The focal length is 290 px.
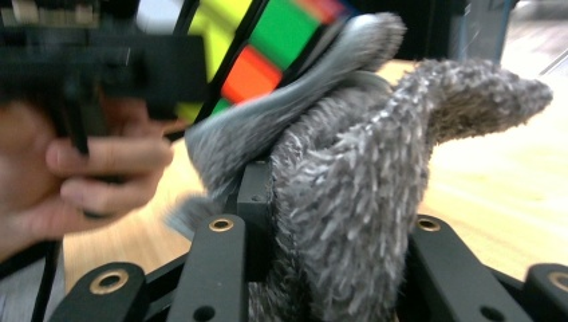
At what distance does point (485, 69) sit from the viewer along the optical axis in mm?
72

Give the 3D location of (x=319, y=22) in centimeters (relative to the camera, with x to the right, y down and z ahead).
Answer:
(1.0, -3.9, 8.1)

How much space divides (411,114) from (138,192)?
0.162 metres

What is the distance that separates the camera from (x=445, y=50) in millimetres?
1277

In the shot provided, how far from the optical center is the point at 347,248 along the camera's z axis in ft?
0.206

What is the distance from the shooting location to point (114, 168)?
0.532ft

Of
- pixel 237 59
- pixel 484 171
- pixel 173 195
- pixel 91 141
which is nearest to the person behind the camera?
pixel 237 59

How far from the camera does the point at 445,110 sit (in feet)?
0.236

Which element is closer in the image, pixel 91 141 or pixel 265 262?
pixel 265 262

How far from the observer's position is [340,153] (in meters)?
0.065

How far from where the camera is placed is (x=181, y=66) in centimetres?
8.3

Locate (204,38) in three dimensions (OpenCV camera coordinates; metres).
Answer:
(-0.023, -0.035, 0.083)

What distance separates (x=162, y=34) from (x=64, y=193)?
130mm

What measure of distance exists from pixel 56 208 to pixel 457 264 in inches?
8.07

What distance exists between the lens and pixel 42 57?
0.090 meters

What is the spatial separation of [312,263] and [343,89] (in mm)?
49

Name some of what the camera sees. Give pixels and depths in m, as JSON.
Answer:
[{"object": "cloth", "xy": [348, 195], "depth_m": 0.062}]

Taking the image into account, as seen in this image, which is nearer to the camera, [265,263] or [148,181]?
[265,263]
